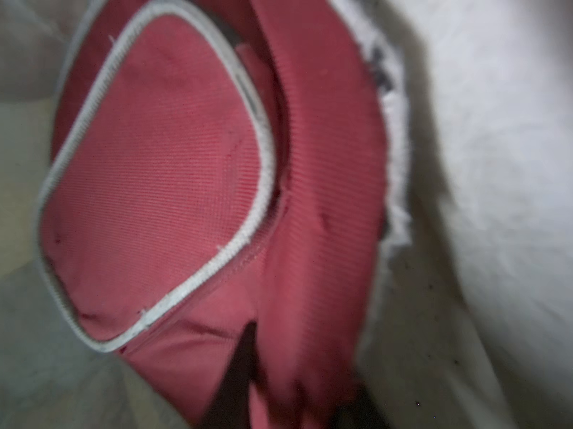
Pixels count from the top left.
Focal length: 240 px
Camera distance of the spot at column 73, row 150?
12.0 centimetres
What's the length of the vector from the spot at column 134, row 325 to the maroon case at pixel column 158, row 186?
7.4 centimetres
Tell me how far into the scene the spot at column 521, row 309 sits, measured from the camera.
7.8 centimetres
What depth does the camera see the spot at column 134, row 325 at?
12.0 centimetres
I'd like the distance from the camera to the maroon case at pixel column 158, row 186.
9.0 centimetres
Please report the distance between the lens and the spot at column 230, row 155.
7.5 centimetres
